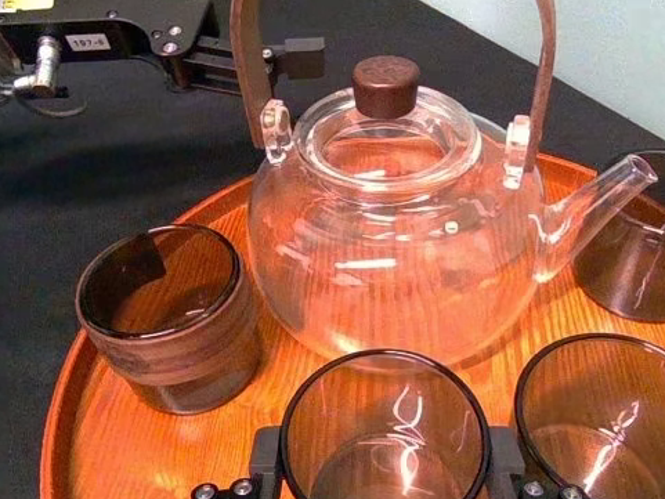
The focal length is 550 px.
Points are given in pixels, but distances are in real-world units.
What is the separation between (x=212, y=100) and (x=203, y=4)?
218 millimetres

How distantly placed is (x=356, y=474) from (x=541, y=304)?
137 mm

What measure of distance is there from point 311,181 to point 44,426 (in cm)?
16.8

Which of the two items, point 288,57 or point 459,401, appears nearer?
point 459,401

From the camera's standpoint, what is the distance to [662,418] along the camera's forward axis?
0.181 metres

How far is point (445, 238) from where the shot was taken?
21.2cm

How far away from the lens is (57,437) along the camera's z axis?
0.231m

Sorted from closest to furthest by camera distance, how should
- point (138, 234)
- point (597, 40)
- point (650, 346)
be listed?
1. point (650, 346)
2. point (138, 234)
3. point (597, 40)

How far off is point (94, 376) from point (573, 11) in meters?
0.434

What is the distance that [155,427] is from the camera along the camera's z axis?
24.3 cm

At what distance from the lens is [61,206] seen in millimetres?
383

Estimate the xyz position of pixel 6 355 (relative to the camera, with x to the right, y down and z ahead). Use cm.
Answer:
(-16.9, 5.6, 28.8)

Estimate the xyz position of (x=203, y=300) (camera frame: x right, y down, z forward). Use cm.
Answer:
(-6.4, 2.6, 27.6)

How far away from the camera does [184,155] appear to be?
41.6cm

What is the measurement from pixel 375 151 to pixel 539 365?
103 mm

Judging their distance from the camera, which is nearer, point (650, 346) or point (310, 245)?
point (650, 346)

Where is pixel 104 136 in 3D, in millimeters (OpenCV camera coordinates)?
(-181, -90, 449)

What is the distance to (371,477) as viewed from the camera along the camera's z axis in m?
0.189

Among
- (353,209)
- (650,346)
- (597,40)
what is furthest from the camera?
(597,40)

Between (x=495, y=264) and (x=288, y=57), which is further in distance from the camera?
(x=288, y=57)

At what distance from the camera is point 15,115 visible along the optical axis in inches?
19.19

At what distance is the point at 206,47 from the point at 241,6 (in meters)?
0.055

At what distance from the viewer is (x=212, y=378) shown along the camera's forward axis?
23.1 cm
